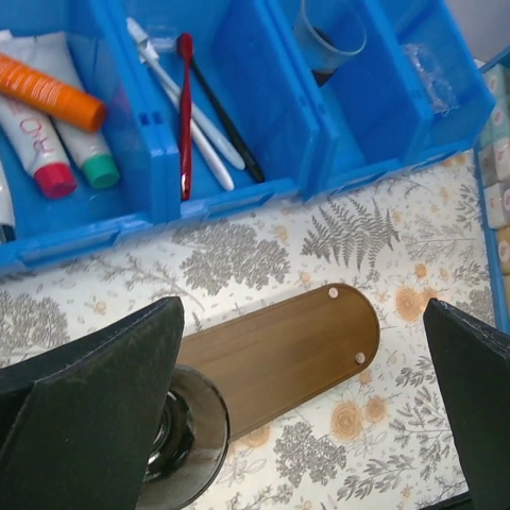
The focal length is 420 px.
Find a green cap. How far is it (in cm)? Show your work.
Position in the image: (100, 170)
Opposite edges: (93, 157), (108, 186)
Size in the image = √((108 - 93)² + (186 - 157)²) = 33 px
Physical size ≈ 2.7 cm
Depth = focal length × physical size / size in the image = 420 × 2.7 / 33 = 34.4 cm
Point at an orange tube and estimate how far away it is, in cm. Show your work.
Position in the image: (1, 73)
Opposite edges: (29, 105), (44, 73)
Size in the image = √((44 - 29)² + (105 - 73)²) = 35 px
Physical size ≈ 2.9 cm
Depth = focal length × physical size / size in the image = 420 × 2.9 / 35 = 34.8 cm
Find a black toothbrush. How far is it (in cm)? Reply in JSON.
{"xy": [254, 169], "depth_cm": 46.6}
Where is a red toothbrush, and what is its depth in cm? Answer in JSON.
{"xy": [185, 47], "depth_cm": 43.8}
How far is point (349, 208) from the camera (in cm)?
53.5
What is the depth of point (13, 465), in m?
0.065
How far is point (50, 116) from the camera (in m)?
0.363
